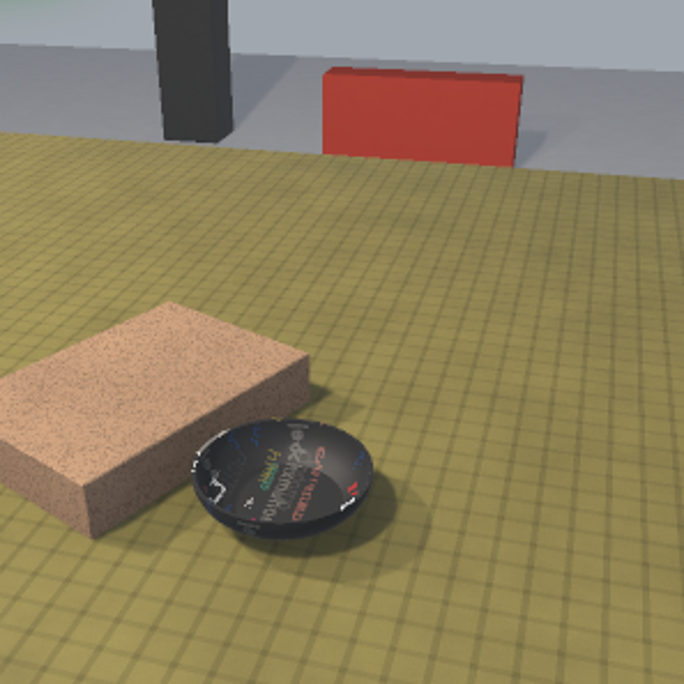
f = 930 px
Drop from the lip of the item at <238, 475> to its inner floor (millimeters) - 20 mm
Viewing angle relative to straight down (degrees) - 63 degrees
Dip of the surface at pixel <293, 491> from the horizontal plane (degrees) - 0 degrees
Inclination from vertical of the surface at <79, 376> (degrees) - 90 degrees
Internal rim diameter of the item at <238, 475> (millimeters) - 86 mm
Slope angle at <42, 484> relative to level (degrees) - 90 degrees
